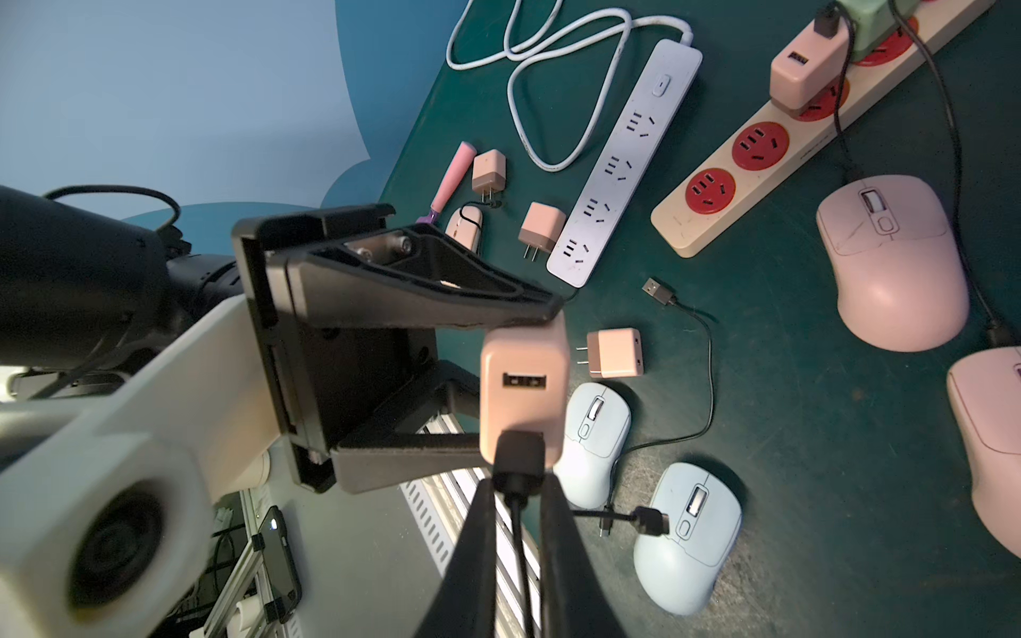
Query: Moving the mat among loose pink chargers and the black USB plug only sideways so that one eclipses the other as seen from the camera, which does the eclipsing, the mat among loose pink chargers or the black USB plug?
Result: the black USB plug
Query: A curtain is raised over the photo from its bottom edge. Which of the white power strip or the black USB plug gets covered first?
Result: the black USB plug
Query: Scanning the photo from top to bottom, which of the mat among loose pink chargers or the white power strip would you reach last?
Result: the mat among loose pink chargers
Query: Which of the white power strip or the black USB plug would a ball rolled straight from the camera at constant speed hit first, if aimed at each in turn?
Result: the black USB plug
